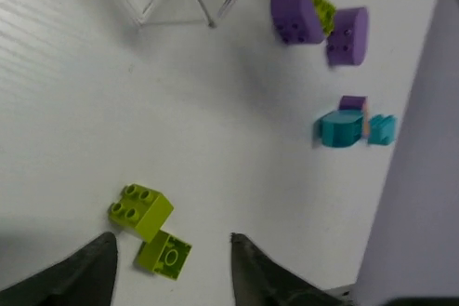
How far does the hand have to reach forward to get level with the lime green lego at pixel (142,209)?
7.0 centimetres
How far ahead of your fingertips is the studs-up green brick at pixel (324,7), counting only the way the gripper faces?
29.5 centimetres
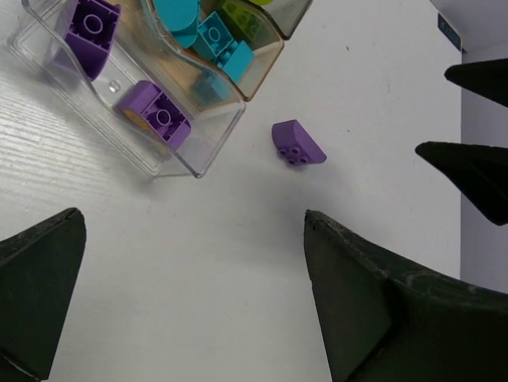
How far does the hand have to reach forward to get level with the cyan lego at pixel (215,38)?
24.8 centimetres
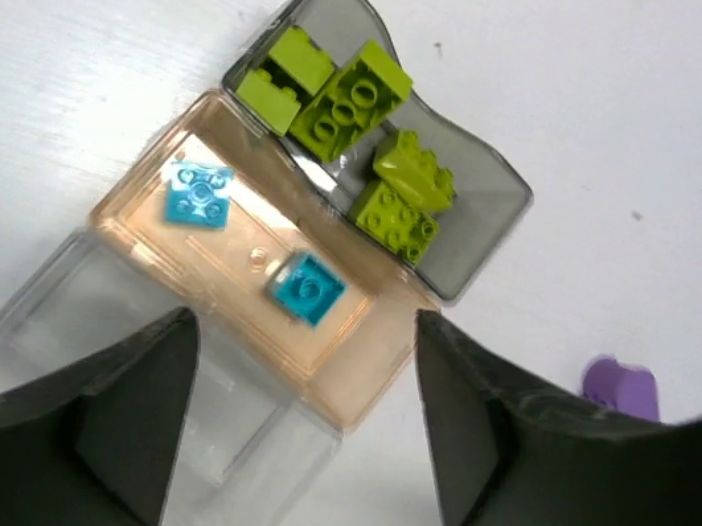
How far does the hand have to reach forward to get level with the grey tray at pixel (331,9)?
17.6 centimetres
